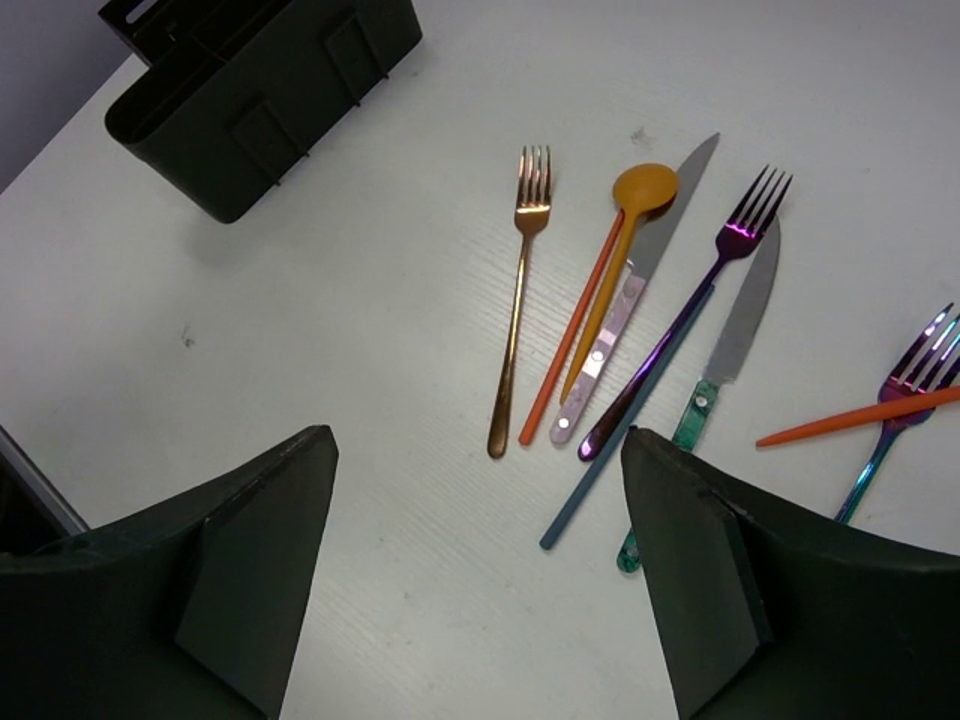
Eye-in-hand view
In which direction, leftward or rightward from the camera, would a sideways sweep of the teal-purple fork located at (903, 383) bring it into contact with the thin blue handle located at (575, 506)?
leftward
Were the teal-purple fork located at (903, 383) exchanged with an item placed at the very middle of the picture, in which direction, right or left, would the item be carried?
right
From the wrist camera's view, which side of the orange handle located at (855, 419) faces toward the gripper: right or left?
left
A box must be placed so both the teal-handled knife located at (731, 338) and the thin blue handle located at (575, 506) are to its right in the image. Which one should it sit just beside, the thin blue handle located at (575, 506) or the teal-handled knife located at (731, 338)?
the thin blue handle
